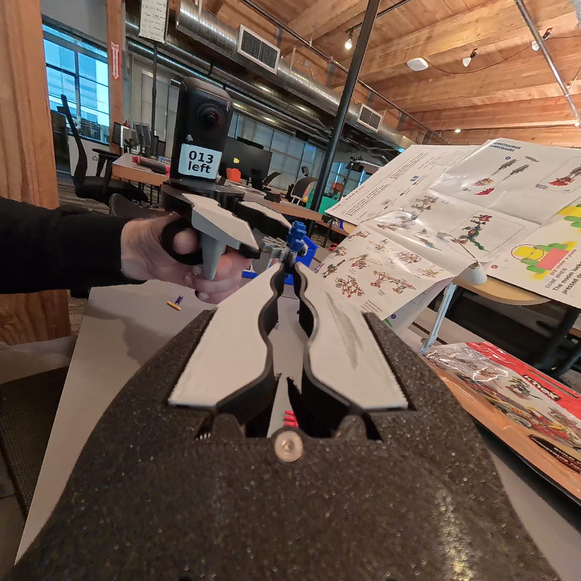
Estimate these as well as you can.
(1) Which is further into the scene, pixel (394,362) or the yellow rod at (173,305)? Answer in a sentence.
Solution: That would be the yellow rod at (173,305).
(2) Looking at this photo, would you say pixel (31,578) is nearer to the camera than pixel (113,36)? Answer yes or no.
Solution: yes
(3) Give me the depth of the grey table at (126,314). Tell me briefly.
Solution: About 319 millimeters from the camera.
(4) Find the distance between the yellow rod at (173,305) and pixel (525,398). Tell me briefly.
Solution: Just about 552 millimeters.
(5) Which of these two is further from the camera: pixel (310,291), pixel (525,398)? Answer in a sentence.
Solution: Pixel (525,398) is more distant.
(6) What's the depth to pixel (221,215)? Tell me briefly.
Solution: 168 millimeters, roughly.
